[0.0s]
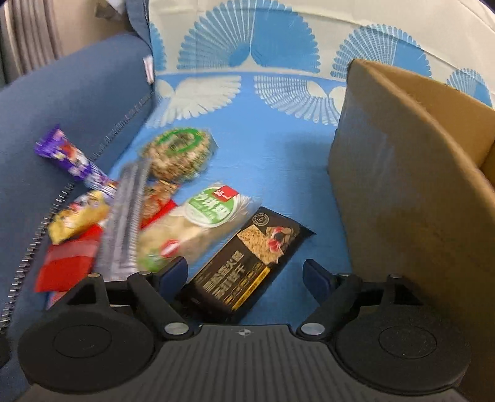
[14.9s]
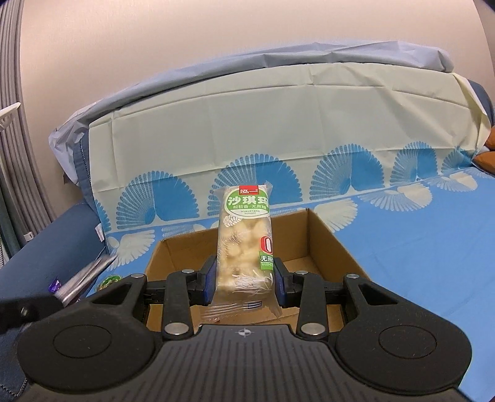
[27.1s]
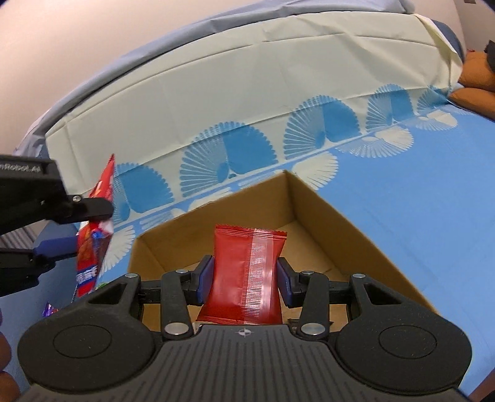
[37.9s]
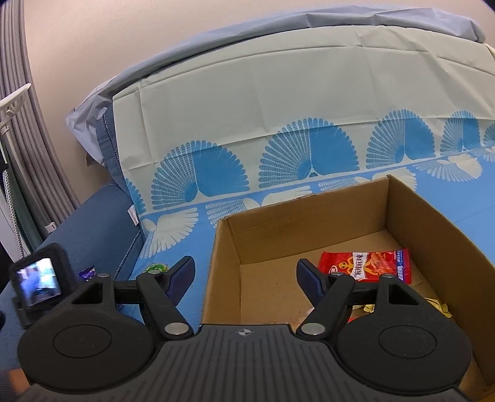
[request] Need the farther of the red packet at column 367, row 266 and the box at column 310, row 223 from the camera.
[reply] The box.
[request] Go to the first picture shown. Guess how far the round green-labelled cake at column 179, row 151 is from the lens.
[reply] Around 24.6 cm.
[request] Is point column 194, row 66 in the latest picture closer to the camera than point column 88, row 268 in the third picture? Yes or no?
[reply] No.
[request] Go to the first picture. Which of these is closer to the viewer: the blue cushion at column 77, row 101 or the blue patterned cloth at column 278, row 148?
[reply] The blue cushion.
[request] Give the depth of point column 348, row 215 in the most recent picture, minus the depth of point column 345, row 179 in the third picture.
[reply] -16.9 cm.
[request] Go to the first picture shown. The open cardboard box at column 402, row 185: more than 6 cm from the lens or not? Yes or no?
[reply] Yes.
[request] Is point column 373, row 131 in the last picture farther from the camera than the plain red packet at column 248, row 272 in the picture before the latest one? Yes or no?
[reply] Yes.
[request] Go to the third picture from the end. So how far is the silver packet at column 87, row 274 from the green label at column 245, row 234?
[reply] Around 58.2 cm.
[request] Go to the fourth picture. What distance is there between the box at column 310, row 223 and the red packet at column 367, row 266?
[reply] Around 11.3 cm.
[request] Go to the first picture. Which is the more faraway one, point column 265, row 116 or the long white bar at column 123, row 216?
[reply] Point column 265, row 116.
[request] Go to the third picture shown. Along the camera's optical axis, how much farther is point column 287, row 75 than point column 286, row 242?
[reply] Around 18.8 cm.
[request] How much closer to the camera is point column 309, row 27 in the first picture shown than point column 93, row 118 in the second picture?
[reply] 28.4 cm.
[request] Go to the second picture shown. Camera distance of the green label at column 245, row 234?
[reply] Around 14.8 cm.
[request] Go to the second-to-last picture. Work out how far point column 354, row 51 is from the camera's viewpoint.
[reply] Around 57.1 cm.
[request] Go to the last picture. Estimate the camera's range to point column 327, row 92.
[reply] Around 52.9 cm.
